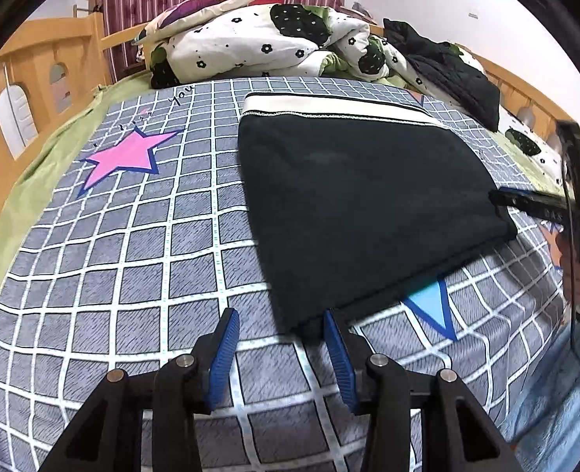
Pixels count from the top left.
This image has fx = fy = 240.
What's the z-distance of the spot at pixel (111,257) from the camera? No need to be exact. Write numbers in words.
one hundred sixty-four millimetres
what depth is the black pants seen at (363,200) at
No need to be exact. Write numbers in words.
one hundred eighty-four millimetres
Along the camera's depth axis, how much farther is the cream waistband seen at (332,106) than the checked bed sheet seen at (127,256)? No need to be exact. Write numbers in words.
one hundred eight millimetres
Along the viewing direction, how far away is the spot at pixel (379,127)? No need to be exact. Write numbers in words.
two hundred sixty-five millimetres
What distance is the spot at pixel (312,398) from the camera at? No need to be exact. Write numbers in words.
one hundred eight millimetres
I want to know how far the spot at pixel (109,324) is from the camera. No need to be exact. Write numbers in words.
one hundred twenty-six millimetres
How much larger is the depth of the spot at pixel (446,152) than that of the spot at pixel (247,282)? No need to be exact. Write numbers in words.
ninety-four millimetres
